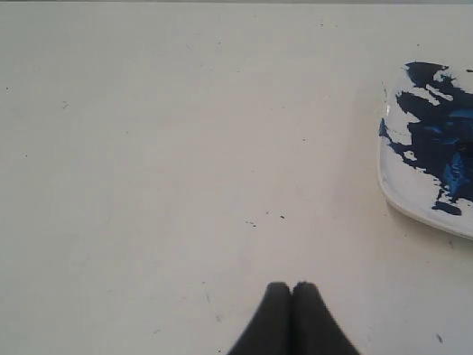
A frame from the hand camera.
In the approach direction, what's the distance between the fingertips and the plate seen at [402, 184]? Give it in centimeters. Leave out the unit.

21.7

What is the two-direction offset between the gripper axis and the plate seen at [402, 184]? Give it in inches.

right by 3.4 / down by 1.5

